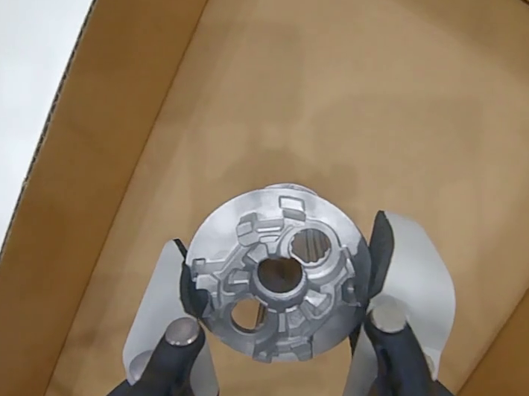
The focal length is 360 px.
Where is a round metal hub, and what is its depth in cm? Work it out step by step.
Position in the image: (277, 248)
Edge pixels: (258, 190), (306, 360)
Span in the image = √((306 - 258)² + (360 - 190)²) = 177 px
Physical span ≈ 5.4 cm
Depth = focal length · physical span / span in the image = 360 · 5.4 / 177 = 11.0 cm
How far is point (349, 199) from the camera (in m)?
0.17
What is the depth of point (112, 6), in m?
0.10
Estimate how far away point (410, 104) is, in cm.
16.4
